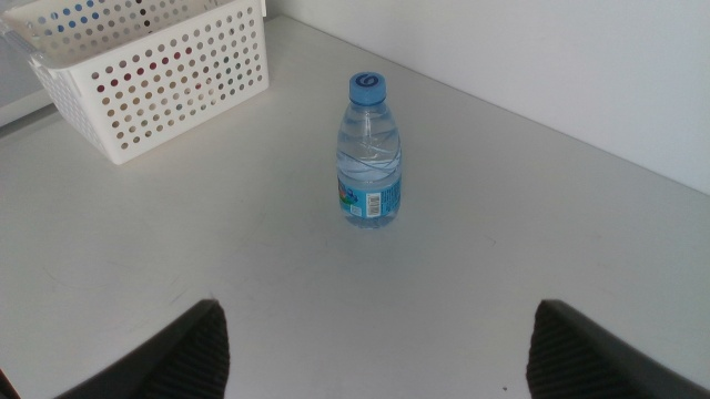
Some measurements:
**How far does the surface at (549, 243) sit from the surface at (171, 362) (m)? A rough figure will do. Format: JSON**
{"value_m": 0.49}

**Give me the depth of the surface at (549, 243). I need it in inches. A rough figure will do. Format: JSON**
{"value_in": 20}

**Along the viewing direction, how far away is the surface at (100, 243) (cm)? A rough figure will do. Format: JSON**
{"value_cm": 52}

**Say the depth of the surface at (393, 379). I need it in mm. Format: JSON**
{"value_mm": 417}

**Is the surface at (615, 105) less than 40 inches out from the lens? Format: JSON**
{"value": true}

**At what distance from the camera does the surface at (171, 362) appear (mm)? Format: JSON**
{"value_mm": 87}

